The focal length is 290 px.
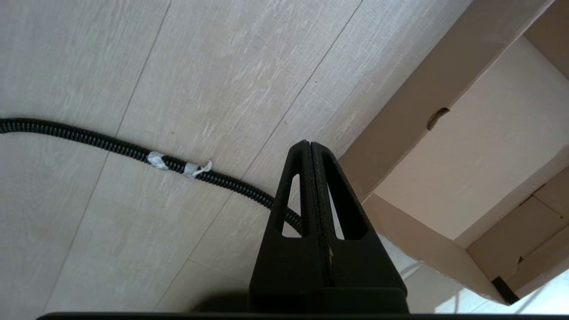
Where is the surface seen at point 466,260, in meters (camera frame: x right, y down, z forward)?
(0.279, 0.149, 0.440)

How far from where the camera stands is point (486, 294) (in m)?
0.387

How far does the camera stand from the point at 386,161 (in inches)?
12.73

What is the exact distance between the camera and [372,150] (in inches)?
14.10

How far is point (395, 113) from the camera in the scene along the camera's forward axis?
0.348 meters

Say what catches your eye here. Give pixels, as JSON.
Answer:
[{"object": "black ribbed cable", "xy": [111, 144]}]

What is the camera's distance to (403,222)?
0.427 metres

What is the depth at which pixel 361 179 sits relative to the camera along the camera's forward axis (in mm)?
352

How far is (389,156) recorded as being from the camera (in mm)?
323

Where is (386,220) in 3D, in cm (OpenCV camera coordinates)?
(14.0, 7.8, 40.1)

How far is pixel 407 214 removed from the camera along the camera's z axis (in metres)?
0.452
